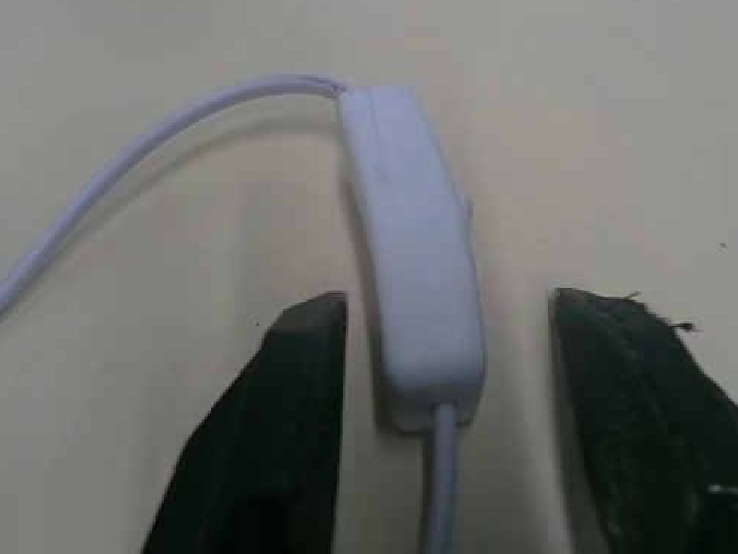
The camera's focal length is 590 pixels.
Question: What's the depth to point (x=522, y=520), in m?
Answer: ~0.088 metres

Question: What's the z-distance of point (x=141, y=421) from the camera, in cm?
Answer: ~10.3 centimetres

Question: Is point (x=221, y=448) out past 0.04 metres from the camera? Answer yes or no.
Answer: Yes

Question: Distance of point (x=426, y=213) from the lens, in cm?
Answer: ~9.1 centimetres

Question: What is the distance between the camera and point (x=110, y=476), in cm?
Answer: ~9.9 centimetres

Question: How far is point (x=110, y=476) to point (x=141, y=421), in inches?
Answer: ~0.4 inches

